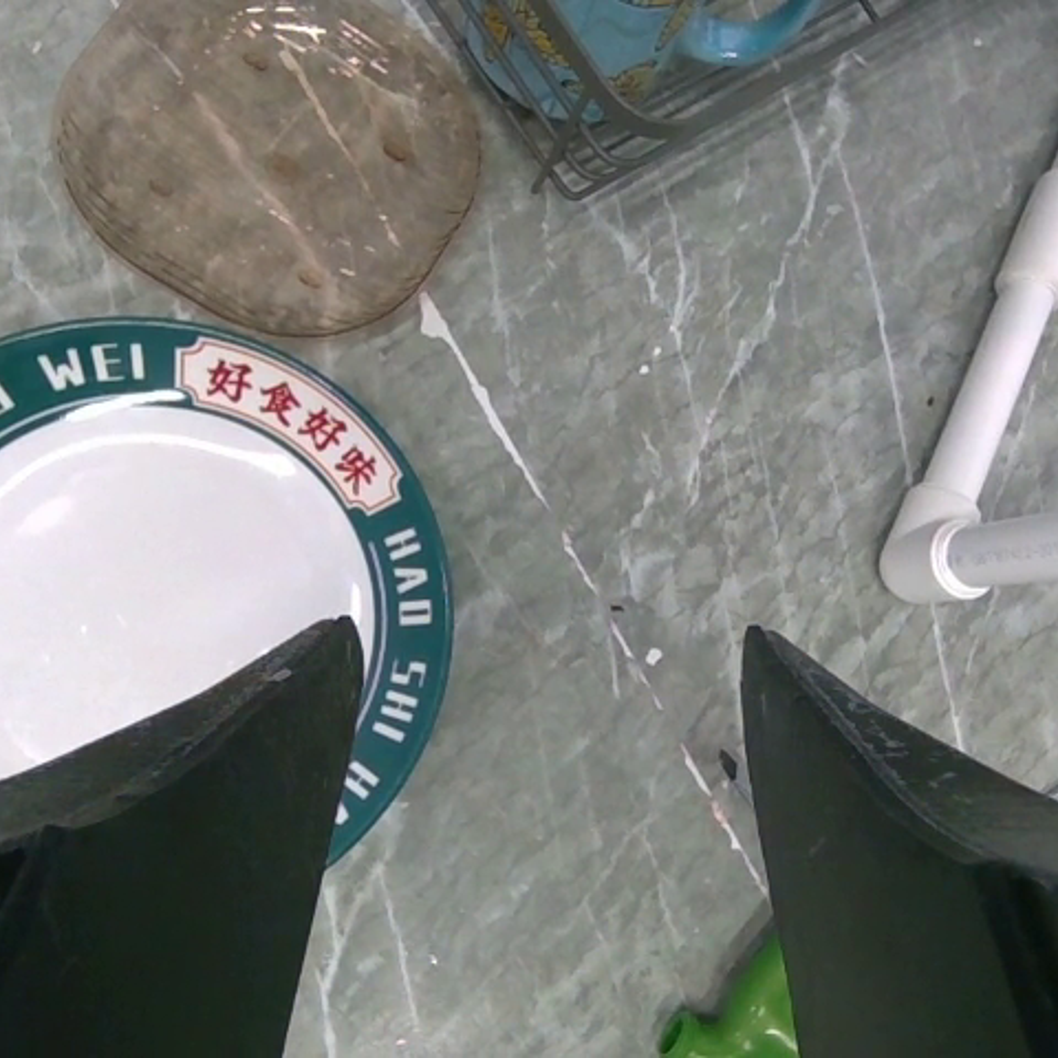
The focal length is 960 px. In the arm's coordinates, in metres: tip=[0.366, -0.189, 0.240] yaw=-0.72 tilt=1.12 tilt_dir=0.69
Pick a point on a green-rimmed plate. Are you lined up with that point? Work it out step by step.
Green-rimmed plate: pixel (120, 497)
Spot straight below the gripper: (400, 694)
Error right in the picture ≈ -0.096 m
Error up in the picture ≈ 0.063 m
Picture right, in the arm's axes = (cos(yaw), sin(yaw)) = (cos(-0.72), sin(-0.72)) = (0.752, -0.659)
Picture up, in the arm's axes = (-sin(yaw), cos(yaw)) = (0.659, 0.752)
Move = error right * picture right + error up * picture up = -0.096 * (0.752, -0.659) + 0.063 * (0.659, 0.752) = (-0.031, 0.111) m
Goal = tip + move = (0.366, -0.189) + (-0.031, 0.111) = (0.335, -0.078) m
Distance to move = sqrt((-0.031)^2 + 0.111^2) = 0.115 m
Lined up (within 0.02 m)? 0.115 >= 0.02, so no
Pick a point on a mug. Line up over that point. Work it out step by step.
Mug: pixel (646, 42)
Spot straight below the gripper: (400, 694)
Error right in the picture ≈ 0.065 m
Error up in the picture ≈ 0.222 m
Picture right, in the arm's axes = (cos(yaw), sin(yaw)) = (cos(-0.72), sin(-0.72)) = (0.752, -0.659)
Picture up, in the arm's axes = (-sin(yaw), cos(yaw)) = (0.659, 0.752)
Move = error right * picture right + error up * picture up = 0.065 * (0.752, -0.659) + 0.222 * (0.659, 0.752) = (0.195, 0.124) m
Goal = tip + move = (0.366, -0.189) + (0.195, 0.124) = (0.561, -0.065) m
Distance to move = sqrt(0.195^2 + 0.124^2) = 0.231 m
Lined up to begin with (within 0.02 m)? 0.231 >= 0.02, so no
